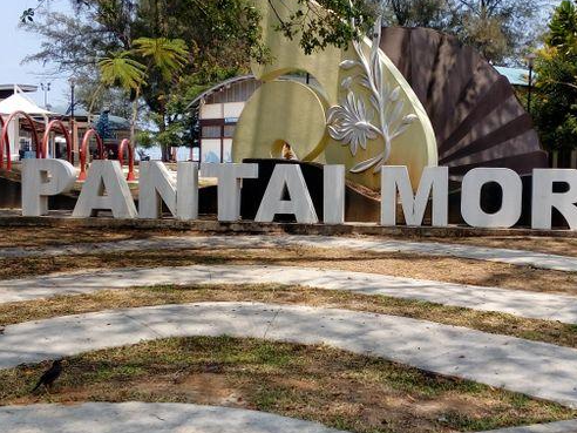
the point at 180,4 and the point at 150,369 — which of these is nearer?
the point at 150,369

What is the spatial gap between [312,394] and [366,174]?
11.5 m

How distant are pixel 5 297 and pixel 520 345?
16.0 ft

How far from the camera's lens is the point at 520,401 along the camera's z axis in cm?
457

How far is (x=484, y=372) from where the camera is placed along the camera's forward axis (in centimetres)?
519

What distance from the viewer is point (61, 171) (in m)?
14.6

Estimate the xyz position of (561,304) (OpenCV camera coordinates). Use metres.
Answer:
(2.74, 0.88, 7.52)

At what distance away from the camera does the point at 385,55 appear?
1618 cm

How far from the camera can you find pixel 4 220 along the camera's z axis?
14591 mm

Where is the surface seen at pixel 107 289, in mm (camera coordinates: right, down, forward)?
(-1837, 738, 8092)

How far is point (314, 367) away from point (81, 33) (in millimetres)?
45702

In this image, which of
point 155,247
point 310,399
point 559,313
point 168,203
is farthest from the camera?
point 168,203

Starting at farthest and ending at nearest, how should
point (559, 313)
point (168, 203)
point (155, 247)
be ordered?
point (168, 203) → point (155, 247) → point (559, 313)

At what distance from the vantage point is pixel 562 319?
687 cm

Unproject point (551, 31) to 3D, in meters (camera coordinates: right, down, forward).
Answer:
(10.82, -7.62, 30.48)

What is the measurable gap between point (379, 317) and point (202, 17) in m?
8.08

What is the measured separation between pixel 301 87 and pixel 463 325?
10.6 metres

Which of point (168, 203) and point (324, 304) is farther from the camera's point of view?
point (168, 203)

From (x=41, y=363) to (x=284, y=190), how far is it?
29.2 ft

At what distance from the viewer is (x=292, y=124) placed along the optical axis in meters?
16.5

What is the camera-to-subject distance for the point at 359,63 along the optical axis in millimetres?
15554

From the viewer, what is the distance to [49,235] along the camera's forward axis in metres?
13.2
